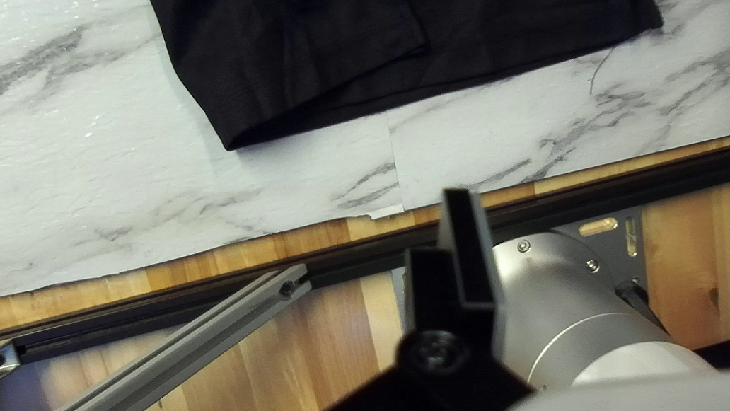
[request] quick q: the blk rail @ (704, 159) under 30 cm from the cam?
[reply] no
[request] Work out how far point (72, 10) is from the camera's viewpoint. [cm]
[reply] approximately 43.4 cm
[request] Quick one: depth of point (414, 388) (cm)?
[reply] approximately 10.2 cm
